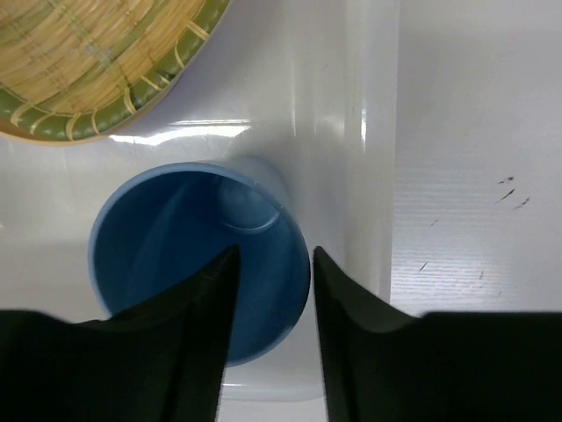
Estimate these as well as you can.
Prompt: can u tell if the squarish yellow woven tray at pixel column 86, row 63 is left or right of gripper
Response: left

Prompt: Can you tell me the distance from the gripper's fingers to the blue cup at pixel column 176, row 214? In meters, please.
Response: ~0.079m

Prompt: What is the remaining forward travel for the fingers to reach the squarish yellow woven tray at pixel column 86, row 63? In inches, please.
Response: ~4.0in

